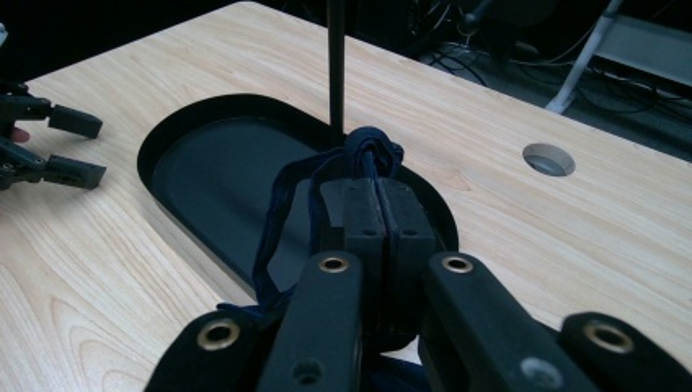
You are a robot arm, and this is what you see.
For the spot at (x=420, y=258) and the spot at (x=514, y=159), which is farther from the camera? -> spot at (x=514, y=159)
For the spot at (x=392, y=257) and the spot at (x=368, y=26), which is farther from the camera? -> spot at (x=368, y=26)
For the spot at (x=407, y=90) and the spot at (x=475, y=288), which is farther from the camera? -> spot at (x=407, y=90)
